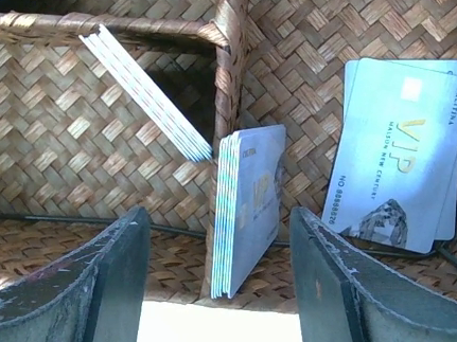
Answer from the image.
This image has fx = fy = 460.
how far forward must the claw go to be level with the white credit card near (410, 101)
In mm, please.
Something like 75mm.
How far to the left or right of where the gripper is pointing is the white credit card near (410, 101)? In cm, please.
8.8cm right or so.
